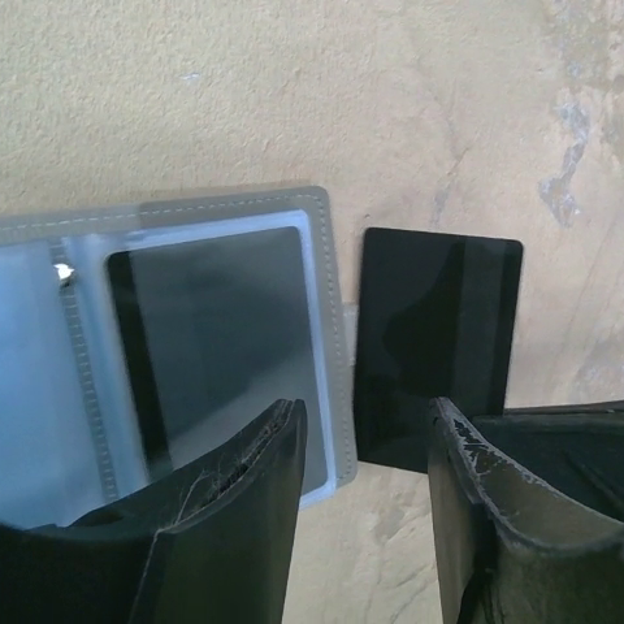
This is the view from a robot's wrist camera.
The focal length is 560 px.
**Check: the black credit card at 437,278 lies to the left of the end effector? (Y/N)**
N

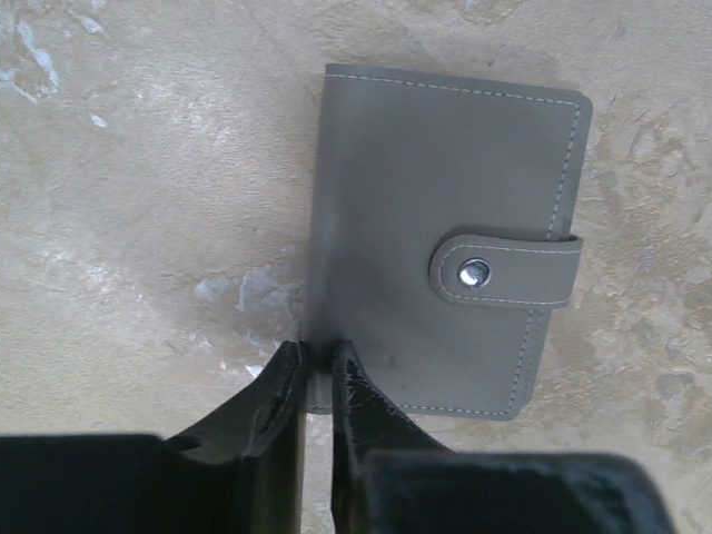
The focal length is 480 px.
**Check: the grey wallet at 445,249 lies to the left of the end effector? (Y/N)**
N

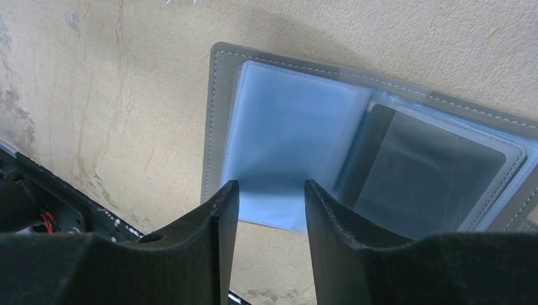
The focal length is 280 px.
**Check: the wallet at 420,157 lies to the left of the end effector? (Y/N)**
N

